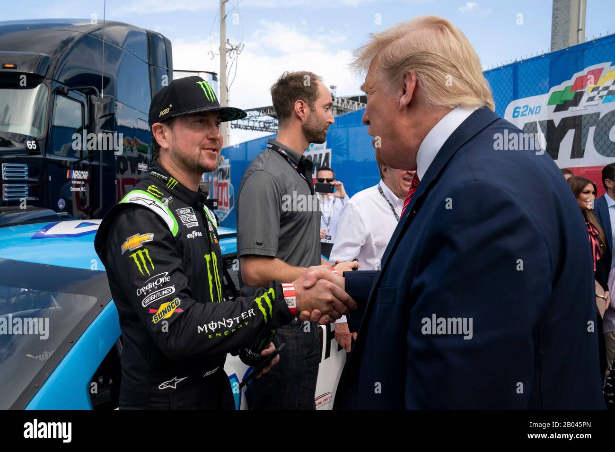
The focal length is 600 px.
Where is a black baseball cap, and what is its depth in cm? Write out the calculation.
Pixel: (188, 101)
Endpoints: (152, 100), (246, 114)
Size in pixels = √((246 − 152)² + (114 − 100)²) = 95 px
Physical size ≈ 27.5 cm
Depth = focal length × physical size / size in pixels = 600 × 27.5 / 95 = 173.7 cm
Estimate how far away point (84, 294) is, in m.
1.729
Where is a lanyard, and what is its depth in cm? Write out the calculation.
Pixel: (289, 161)
Endpoints: (270, 143), (313, 192)
Size in pixels = √((313 − 270)² + (192 − 143)²) = 65 px
Physical size ≈ 23.5 cm
Depth = focal length × physical size / size in pixels = 600 × 23.5 / 65 = 216.9 cm
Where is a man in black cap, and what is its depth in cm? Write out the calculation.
Pixel: (188, 269)
Endpoints: (173, 82), (200, 406)
Size in pixels = √((200 − 173)² + (406 − 82)²) = 325 px
Physical size ≈ 84.3 cm
Depth = focal length × physical size / size in pixels = 600 × 84.3 / 325 = 155.6 cm
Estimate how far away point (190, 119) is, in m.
1.748
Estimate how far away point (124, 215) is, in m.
1.533
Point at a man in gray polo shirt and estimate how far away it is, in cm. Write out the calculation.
Pixel: (286, 231)
Endpoints: (281, 408), (291, 73)
Size in pixels = √((291 − 281)² + (408 − 73)²) = 335 px
Physical size ≈ 113.4 cm
Depth = focal length × physical size / size in pixels = 600 × 113.4 / 335 = 203.1 cm
